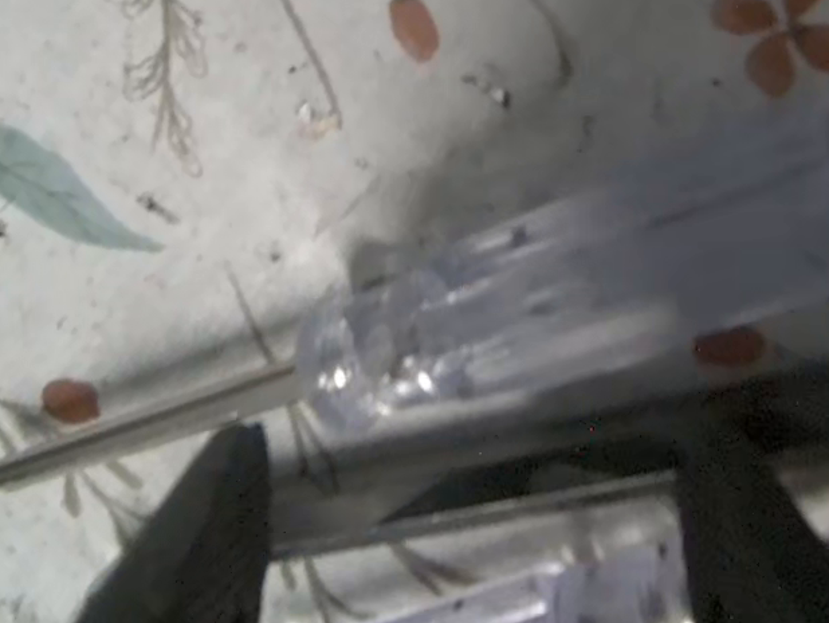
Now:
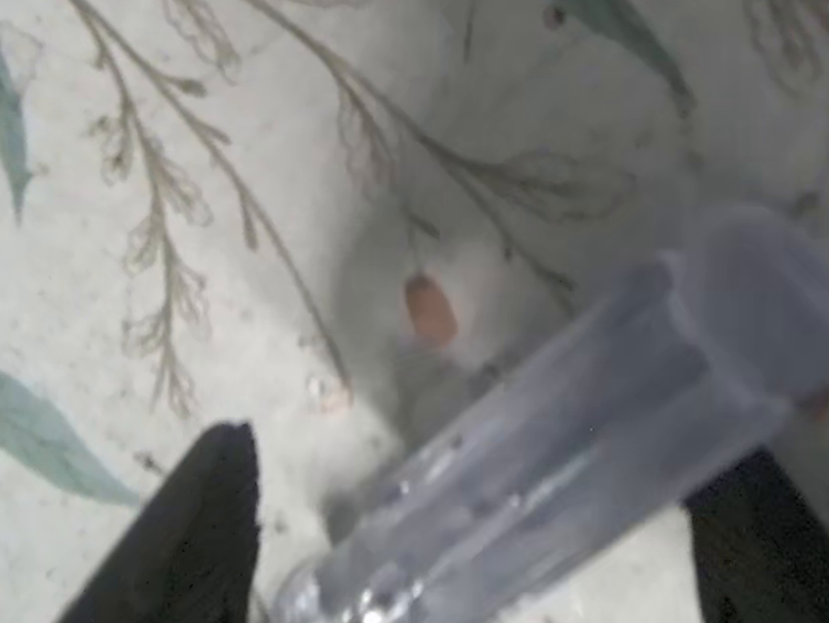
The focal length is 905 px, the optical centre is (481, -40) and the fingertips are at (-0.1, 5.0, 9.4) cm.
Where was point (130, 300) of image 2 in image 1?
[130, 43]
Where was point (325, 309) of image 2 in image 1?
[314, 34]
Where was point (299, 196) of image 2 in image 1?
out of view
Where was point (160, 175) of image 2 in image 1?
out of view
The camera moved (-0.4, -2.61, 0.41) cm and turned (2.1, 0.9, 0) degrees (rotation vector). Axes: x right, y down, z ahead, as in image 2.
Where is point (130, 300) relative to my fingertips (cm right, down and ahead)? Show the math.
Same point in image 1: (130, 43)
Lens distortion: small
Corrected for the turn = (130, 43) rotated by (-2.1, -0.9, 0) degrees = (112, 77)
Disparity in y = 77 - 300 = -223 px
Pixels from centre = 77 - (-40) = 117 px
Depth = (focal length · move down - pixels from centre · move ahead) / disparity = (905 · (-2.61) - 117 · 0.41) / (-223) = (-2362.05 - 47.97) / (-223) = -2410.02 / (-223) = 10.8 cm
Right of the camera ≈ -4.2 cm
Down from the camera ≈ 3.8 cm
Offset = (right, down, depth) - fingertips = (-4.2, 3.8, 10.8) - (-0.1, 5.0, 9.4) = (-4.1, -1.2, 1.4) cm
Would the fingertips close on that exact spot? no
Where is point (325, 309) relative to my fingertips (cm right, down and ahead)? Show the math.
Same point in image 1: (314, 34)
Lens distortion: small
Corrected for the turn = (314, 34) rotated by (-2.1, -0.9, 0) degrees = (299, 68)
Disparity in y = 68 - 309 = -241 px
Pixels from centre = 68 - (-40) = 108 px
Depth = (focal length · move down - pixels from centre · move ahead) / disparity = (905 · (-2.61) - 108 · 0.41) / (-241) = (-2362.05 - 44.28) / (-241) = -2406.33 / (-241) = 10.0 cm
Right of the camera ≈ -1.7 cm
Down from the camera ≈ 3.6 cm
Offset = (right, down, depth) - fingertips = (-1.7, 3.6, 10.0) - (-0.1, 5.0, 9.4) = (-1.6, -1.4, 0.6) cm
Would the fingertips close on that exact spot? maybe
